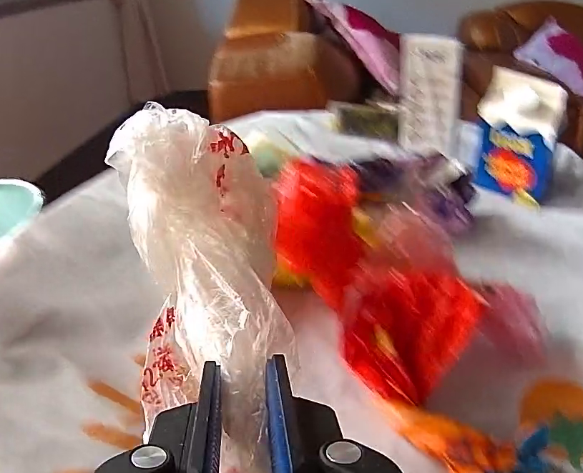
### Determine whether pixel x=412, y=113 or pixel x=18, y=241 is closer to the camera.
Pixel x=18, y=241

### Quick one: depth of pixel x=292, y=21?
1394 mm

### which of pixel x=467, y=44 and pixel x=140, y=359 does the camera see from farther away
Pixel x=467, y=44

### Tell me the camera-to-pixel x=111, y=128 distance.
2332 mm

